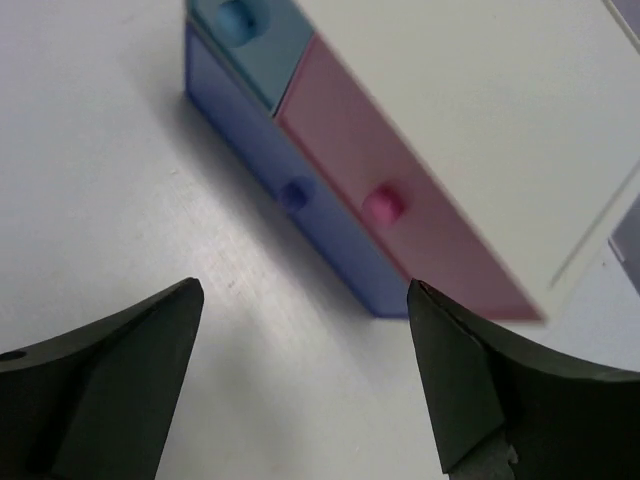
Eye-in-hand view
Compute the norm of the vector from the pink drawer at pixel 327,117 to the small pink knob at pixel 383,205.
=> 0.048 m
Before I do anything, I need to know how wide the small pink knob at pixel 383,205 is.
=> 0.018 m
